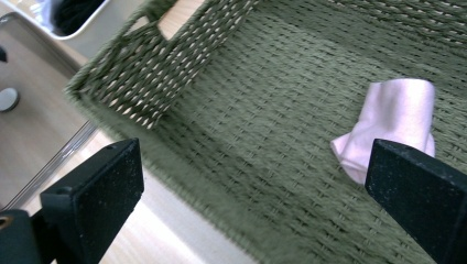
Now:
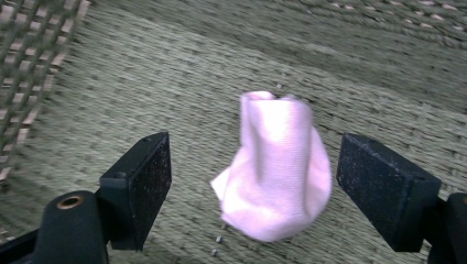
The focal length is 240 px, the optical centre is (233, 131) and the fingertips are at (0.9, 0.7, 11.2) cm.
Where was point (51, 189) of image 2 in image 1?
[198, 125]
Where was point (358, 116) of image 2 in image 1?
[455, 120]
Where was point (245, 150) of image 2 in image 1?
[365, 121]
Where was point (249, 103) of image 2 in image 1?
[387, 82]
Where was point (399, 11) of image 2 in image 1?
out of view
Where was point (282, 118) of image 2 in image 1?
[420, 90]
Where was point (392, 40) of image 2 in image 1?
out of view
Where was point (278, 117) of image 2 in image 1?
[416, 88]
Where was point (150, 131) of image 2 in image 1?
[284, 99]
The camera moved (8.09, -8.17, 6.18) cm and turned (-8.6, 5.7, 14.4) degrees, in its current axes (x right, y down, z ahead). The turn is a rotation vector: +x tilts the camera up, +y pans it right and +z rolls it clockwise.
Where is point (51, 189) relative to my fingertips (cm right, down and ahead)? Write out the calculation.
In image 1: (198, 125)
Lens distortion: small
With the camera's turn undone = (198, 125) rotated by (8.6, -5.7, -14.4) degrees = (168, 101)
Shift in x = 168 − 51 = 117 px
Pixels from centre = 168 − 233 = -65 px
Depth = (focal length × move right − pixels from centre × move ahead) / shift = (240 × 8.09 − (-65) × 6.18) / 117 = (1941.6 − (-401.7)) / 117 = 2343.3 / 117 = 20.0 cm
Right of the camera = (x − centre x) × depth / focal length = (51 − 233) × 20.0 / 240 = -15.2 cm
Down from the camera = (y − centre y) × depth / focal length = (189 − 131) × 20.0 / 240 = 4.8 cm
Offset = (right, down, depth) − fingertips = (-15.2, 4.8, 20.0) − (0.9, 0.7, 11.2) = (-16.1, 4.1, 8.8) cm
Between the fingers? no
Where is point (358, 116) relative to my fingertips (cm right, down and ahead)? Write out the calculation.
In image 1: (455, 120)
Lens distortion: small
With the camera's turn undone = (455, 120) rotated by (8.6, -5.7, -14.4) degrees = (408, 36)
Shift in y = 36 − 116 = -80 px
Pixels from centre = 36 − 131 = -95 px
Depth = (focal length × move down − pixels from centre × move ahead) / shift = (240 × (-8.17) − (-95) × 6.18) / (-80) = (-1960.8 − (-587.1)) / (-80) = -1373.7 / (-80) = 17.2 cm
Right of the camera = (x − centre x) × depth / focal length = (358 − 233) × 17.2 / 240 = 9.0 cm
Down from the camera = (y − centre y) × depth / focal length = (116 − 131) × 17.2 / 240 = -1.1 cm
Offset = (right, down, depth) − fingertips = (9.0, -1.1, 17.2) − (0.9, 0.7, 11.2) = (8.1, -1.8, 6.0) cm
Between the fingers? no
